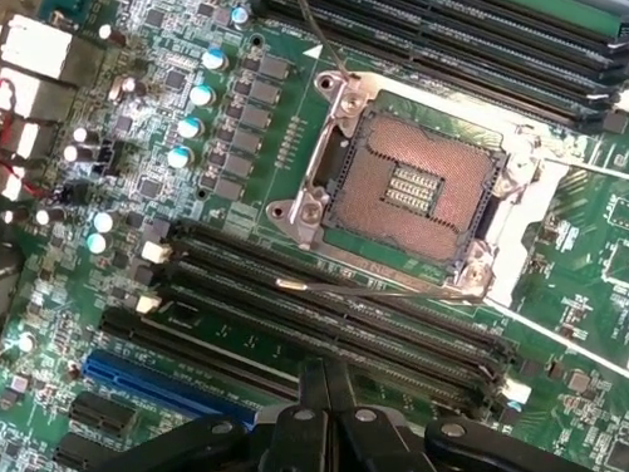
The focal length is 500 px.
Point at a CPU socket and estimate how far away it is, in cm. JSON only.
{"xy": [417, 193], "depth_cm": 20.0}
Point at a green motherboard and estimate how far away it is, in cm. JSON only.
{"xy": [604, 265], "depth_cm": 19.8}
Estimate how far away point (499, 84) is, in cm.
19.3
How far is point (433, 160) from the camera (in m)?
0.198
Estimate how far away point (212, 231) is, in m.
0.202
